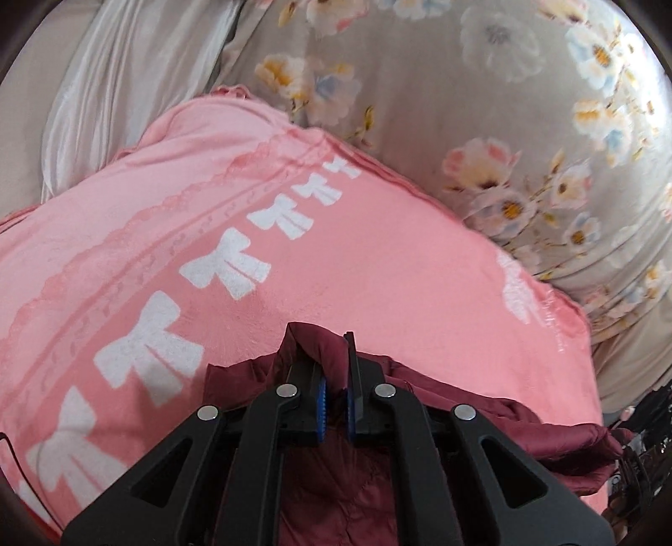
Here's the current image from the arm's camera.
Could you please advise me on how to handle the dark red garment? Grip a fold of the fabric gently but securely, and lift it slowly so it doesn't snag or slip.
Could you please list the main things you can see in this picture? Pink blanket, maroon garment, floral fabric, pale curtain, black gripper
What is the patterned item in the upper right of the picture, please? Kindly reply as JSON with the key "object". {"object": "floral fabric"}
Q: distance between the point at [473, 321] and the pink blanket at [378, 273]? Use cm. A rough figure will do. 22 cm.
Estimate how far from the lens the pink blanket at [378, 273] is. Use cm. A rough figure will do. 43 cm.
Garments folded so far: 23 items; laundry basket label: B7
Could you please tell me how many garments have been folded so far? 23 items
